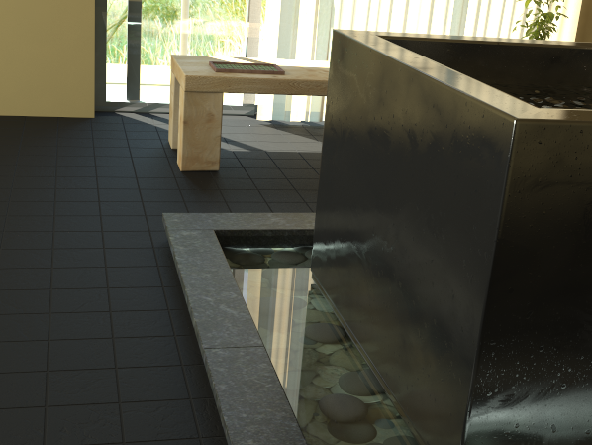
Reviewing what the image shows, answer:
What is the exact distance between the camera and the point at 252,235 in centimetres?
281

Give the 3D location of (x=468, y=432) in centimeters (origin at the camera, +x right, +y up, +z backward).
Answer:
(31, -38, -159)

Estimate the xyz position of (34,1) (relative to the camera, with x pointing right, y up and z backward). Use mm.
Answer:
(-1242, 1047, -4164)

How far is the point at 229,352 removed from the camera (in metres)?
2.00

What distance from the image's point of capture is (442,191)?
1682 mm

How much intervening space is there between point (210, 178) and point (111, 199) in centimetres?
49

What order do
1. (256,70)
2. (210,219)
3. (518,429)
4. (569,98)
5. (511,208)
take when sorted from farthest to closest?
(256,70)
(210,219)
(569,98)
(518,429)
(511,208)

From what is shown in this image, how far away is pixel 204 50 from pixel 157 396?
296cm

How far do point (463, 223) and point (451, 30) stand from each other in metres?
3.29

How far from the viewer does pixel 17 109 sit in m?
4.31

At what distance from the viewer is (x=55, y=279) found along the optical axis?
250cm

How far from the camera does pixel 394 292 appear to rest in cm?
193

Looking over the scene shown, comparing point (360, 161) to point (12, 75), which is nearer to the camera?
point (360, 161)

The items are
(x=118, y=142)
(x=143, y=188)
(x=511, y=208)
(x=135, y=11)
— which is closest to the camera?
(x=511, y=208)

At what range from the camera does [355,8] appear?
450 cm

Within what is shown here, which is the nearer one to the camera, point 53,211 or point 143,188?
point 53,211

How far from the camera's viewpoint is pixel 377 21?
14.9ft

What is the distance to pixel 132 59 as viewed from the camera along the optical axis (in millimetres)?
4530

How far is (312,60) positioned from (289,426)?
2.66 m

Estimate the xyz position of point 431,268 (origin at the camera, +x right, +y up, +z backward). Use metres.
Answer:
(0.27, -0.09, -1.73)

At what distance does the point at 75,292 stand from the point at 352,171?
85cm

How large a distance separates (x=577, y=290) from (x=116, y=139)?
2.88 meters

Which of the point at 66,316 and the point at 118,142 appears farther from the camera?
the point at 118,142
